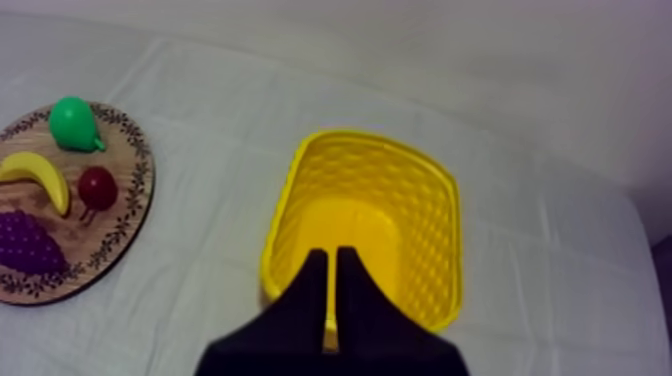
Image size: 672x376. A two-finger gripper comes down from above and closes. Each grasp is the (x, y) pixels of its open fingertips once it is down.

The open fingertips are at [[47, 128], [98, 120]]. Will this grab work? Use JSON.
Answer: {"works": true}

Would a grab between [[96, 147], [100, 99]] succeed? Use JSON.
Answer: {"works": false, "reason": "slips"}

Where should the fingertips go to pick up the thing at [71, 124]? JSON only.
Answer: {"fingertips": [[46, 128], [100, 122]]}

